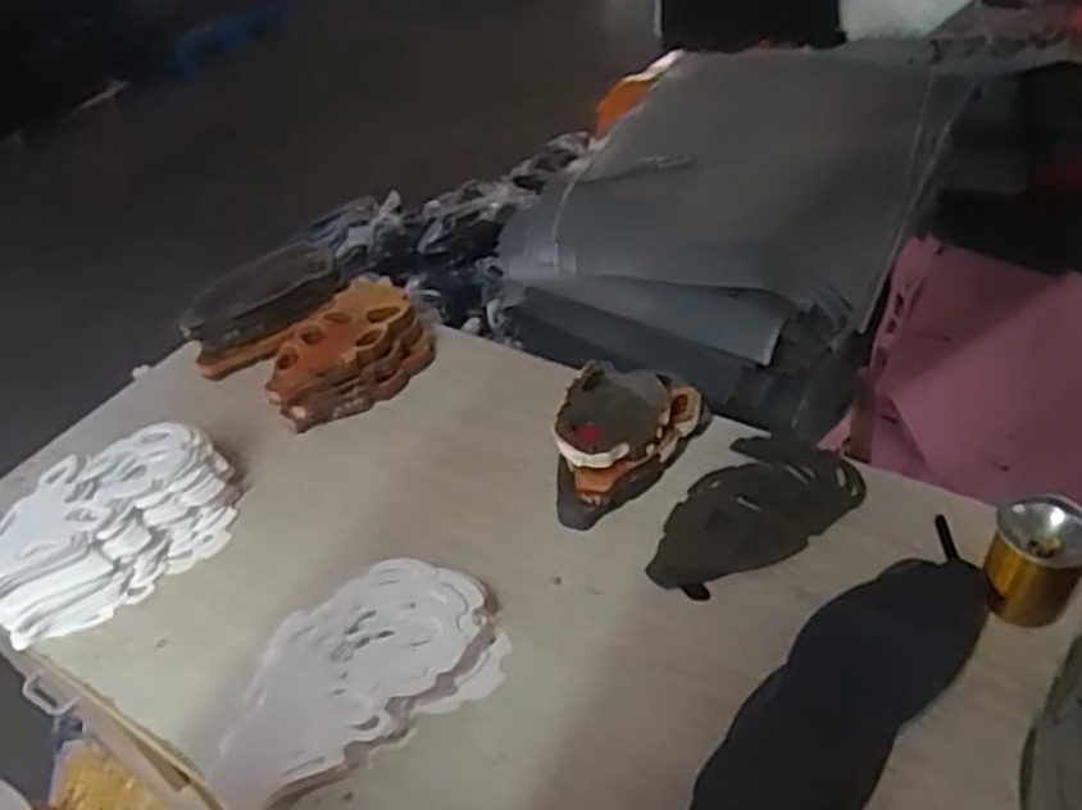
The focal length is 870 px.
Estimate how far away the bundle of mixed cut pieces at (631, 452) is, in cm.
90.1
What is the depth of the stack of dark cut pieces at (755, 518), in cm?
84.7
